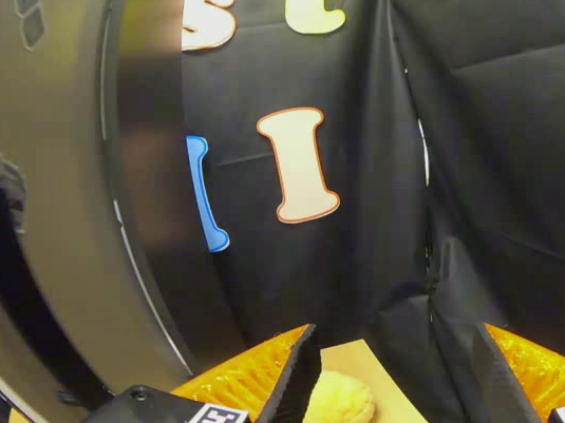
Query: distance camera the surface at (438, 171)
Answer in centimeters.
Result: ~77.7 cm.
Query: is the surface at (326, 364) closer than 100 cm to the camera
Result: Yes.
Query: Work out how far the surface at (195, 400) is from the camera's viewpoint. Answer in centimeters.
Result: ~9.2 cm.
Query: Less than 20 cm between the lens and the surface at (219, 397)?
Result: Yes.
